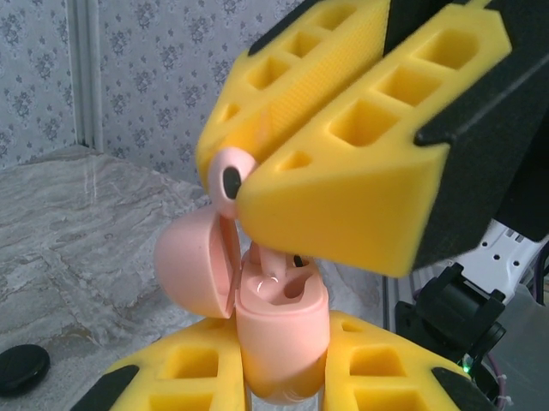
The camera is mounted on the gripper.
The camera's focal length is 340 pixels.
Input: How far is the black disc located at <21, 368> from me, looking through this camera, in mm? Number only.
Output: 315
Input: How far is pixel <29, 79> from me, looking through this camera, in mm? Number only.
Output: 629
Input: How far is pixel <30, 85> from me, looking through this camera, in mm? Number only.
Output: 635
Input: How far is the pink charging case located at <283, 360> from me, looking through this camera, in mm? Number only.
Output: 65
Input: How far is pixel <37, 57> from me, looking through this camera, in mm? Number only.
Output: 631
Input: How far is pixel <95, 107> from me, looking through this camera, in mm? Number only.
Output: 768
